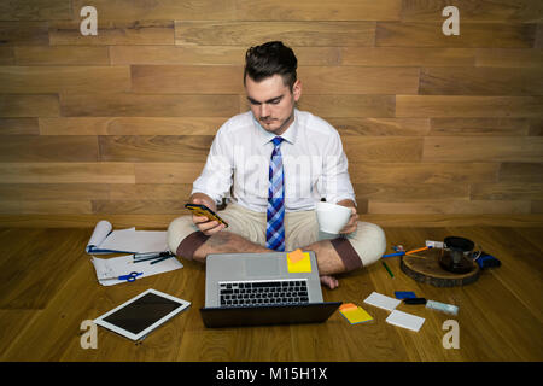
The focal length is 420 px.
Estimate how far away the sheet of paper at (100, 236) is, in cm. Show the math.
Edges: (109, 221), (86, 251)
Actual size ≈ 21.0 cm
Apparent size = √((109 - 86)² + (251 - 221)²) = 38 px
Distance from the camera = focal length × actual size / apparent size = 420 × 21.0 / 38 = 232.1 cm
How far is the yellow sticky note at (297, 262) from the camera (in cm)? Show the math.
Edges: (286, 261), (310, 261)
Actual size ≈ 9.2 cm
Apparent size = 310 - 286 = 24 px
Distance from the camera = focal length × actual size / apparent size = 420 × 9.2 / 24 = 161.0 cm
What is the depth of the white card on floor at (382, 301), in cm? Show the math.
Edges: (367, 296), (397, 306)
Actual size ≈ 13.0 cm
Apparent size = √((397 - 367)² + (306 - 296)²) = 32 px
Distance from the camera = focal length × actual size / apparent size = 420 × 13.0 / 32 = 170.6 cm
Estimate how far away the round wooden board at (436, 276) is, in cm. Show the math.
Edges: (400, 258), (478, 278)
Actual size ≈ 35.9 cm
Apparent size = √((478 - 400)² + (278 - 258)²) = 81 px
Distance from the camera = focal length × actual size / apparent size = 420 × 35.9 / 81 = 186.1 cm
